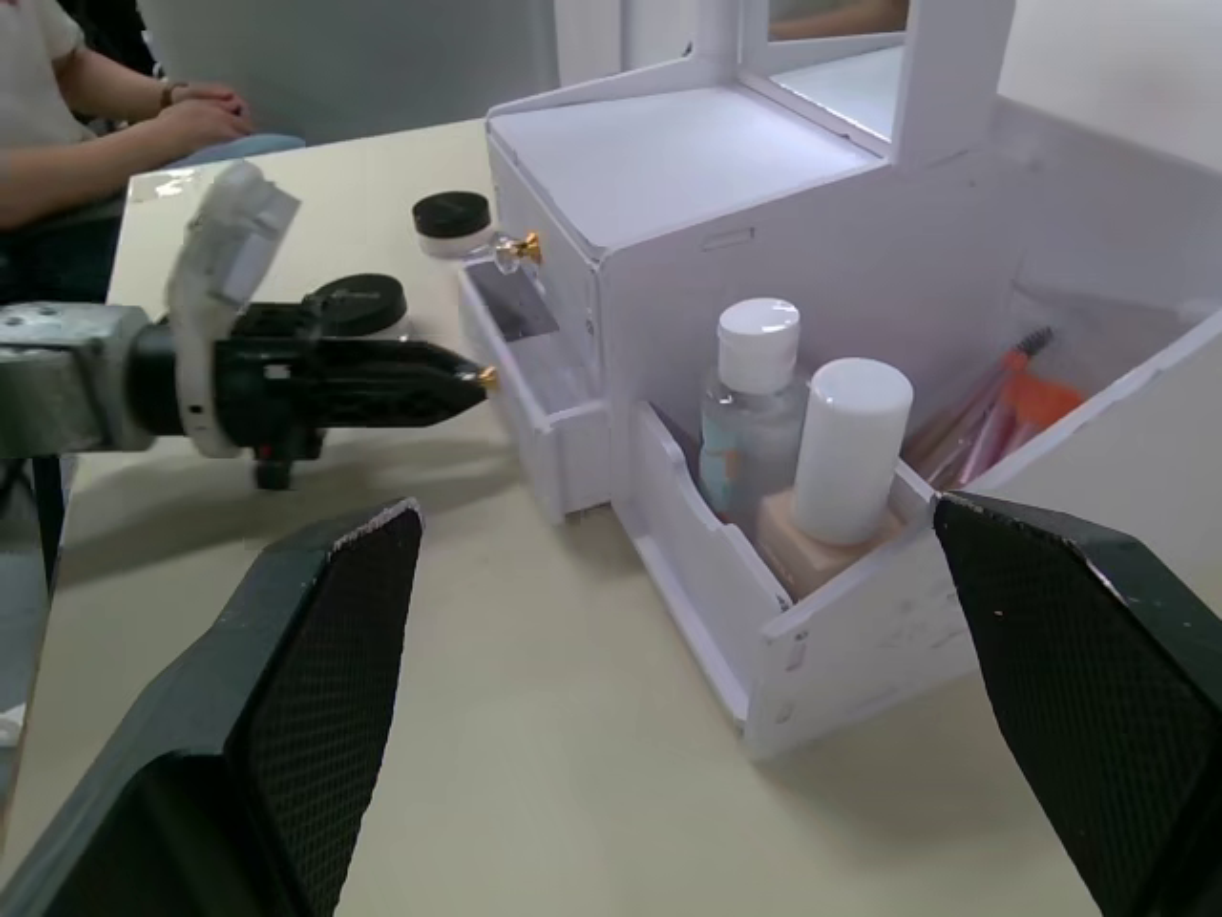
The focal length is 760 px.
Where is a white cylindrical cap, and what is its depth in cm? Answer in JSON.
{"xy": [860, 405], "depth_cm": 17.3}
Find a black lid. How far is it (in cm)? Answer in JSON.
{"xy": [455, 214], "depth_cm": 50.3}
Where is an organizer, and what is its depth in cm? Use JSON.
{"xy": [680, 195], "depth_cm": 26.4}
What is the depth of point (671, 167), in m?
0.286
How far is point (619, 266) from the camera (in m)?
0.238
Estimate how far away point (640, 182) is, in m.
0.277
